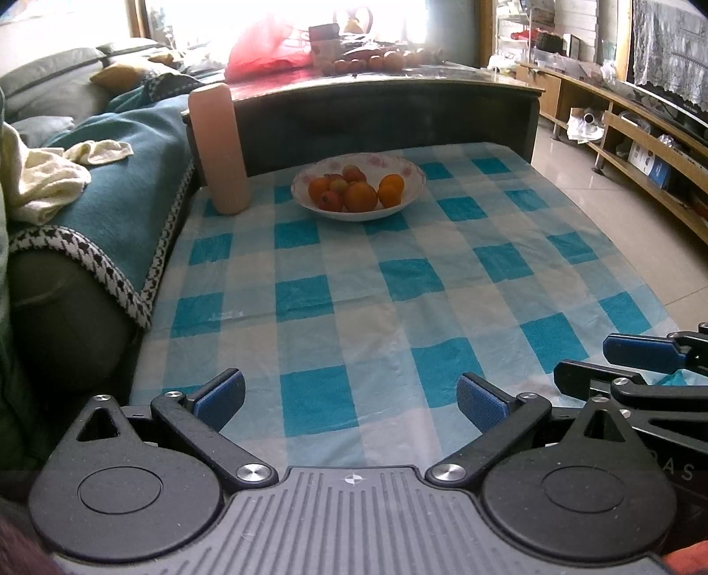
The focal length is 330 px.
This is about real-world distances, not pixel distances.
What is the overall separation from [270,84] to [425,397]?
1.836 ft

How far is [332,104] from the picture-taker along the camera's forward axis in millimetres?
435

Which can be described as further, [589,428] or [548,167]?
[548,167]

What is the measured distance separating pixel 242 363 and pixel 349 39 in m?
0.874

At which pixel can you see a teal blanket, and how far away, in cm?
[109, 185], 25.2 cm

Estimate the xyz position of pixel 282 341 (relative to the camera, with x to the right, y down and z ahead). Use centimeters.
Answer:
(-6.1, 3.5, 27.8)

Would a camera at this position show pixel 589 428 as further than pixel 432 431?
No

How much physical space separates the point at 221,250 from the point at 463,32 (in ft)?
9.445

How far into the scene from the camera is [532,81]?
1325mm

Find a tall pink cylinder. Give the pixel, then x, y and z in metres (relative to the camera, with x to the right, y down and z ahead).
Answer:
(218, 149), at (-0.167, -0.185, 0.354)

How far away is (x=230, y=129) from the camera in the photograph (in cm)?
35.0

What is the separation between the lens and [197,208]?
444 mm

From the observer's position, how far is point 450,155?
50.1cm

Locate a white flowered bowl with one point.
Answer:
(355, 215)

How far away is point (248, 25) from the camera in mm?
609

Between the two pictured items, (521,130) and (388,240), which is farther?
(521,130)

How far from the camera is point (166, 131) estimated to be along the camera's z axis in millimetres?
393

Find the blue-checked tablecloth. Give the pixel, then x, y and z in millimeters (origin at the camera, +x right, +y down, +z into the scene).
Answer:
(355, 309), at (1, 9, 298)

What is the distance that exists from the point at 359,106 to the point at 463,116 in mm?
181

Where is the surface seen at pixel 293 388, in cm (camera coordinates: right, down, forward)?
(-4.7, 6.8, 24.6)

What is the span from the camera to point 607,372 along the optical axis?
10.4cm
